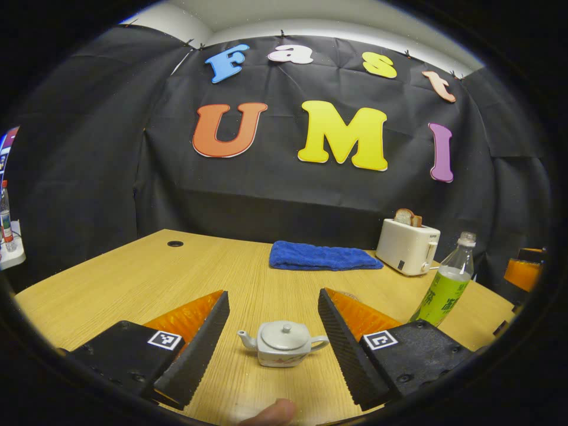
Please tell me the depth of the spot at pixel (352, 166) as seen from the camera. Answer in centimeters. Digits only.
64.4

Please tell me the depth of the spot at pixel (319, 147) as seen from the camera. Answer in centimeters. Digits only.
64.9

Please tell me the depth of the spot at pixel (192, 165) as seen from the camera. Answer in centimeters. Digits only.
67.6

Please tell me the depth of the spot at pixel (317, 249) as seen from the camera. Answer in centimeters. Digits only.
58.5

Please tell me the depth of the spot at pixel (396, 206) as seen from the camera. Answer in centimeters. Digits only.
63.9

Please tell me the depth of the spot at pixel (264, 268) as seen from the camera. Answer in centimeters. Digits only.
47.4

